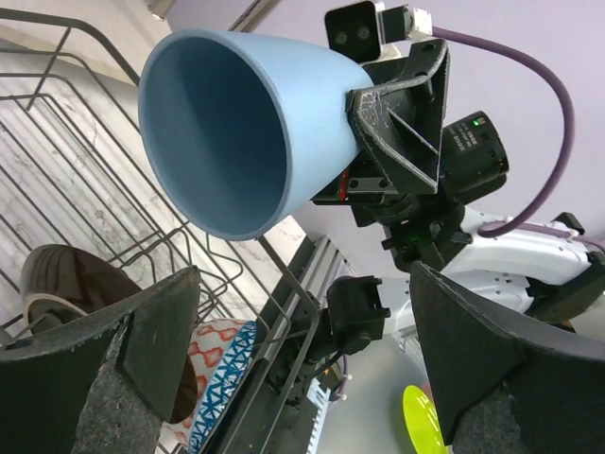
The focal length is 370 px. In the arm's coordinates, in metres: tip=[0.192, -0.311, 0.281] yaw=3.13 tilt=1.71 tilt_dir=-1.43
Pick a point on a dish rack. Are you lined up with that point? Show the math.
Dish rack: at (80, 189)
Spot straight below the gripper: (33, 453)
Offset right in the image: about -0.088 m (measured parallel to the ground, though from here the point appears right of the landing spot)
Offset up in the image: about 0.236 m
Image right, in the arm's axes = (cos(yaw), sin(yaw)) = (cos(3.13), sin(3.13)) = (-1.000, 0.012)
Image up, in the arm's axes = (-sin(yaw), cos(yaw)) = (-0.012, -1.000)
Move = offset right * image right + offset up * image up = -0.088 * (-1.000, 0.012) + 0.236 * (-0.012, -1.000) = (0.085, -0.237) m
Target = tip + move = (0.192, -0.311) + (0.085, -0.237) = (0.277, -0.548) m
Distance to move = sqrt(0.085^2 + (-0.237)^2) = 0.252 m
Lined up (within 0.02 m)? 0.252 >= 0.02, so no
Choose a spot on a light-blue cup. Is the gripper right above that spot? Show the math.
Light-blue cup: at (247, 132)
Spot straight below the gripper: (33, 453)
Offset right in the image: about -0.042 m (measured parallel to the ground, though from here the point appears right of the landing spot)
Offset up in the image: about 0.065 m
Image right, in the arm's axes = (cos(yaw), sin(yaw)) = (cos(3.13), sin(3.13)) = (-1.000, 0.012)
Image up, in the arm's axes = (-sin(yaw), cos(yaw)) = (-0.012, -1.000)
Move = offset right * image right + offset up * image up = -0.042 * (-1.000, 0.012) + 0.065 * (-0.012, -1.000) = (0.041, -0.066) m
Target = tip + move = (0.192, -0.311) + (0.041, -0.066) = (0.233, -0.377) m
Distance to move = sqrt(0.041^2 + (-0.066)^2) = 0.078 m
Lined up (within 0.02 m)? 0.078 >= 0.02, so no
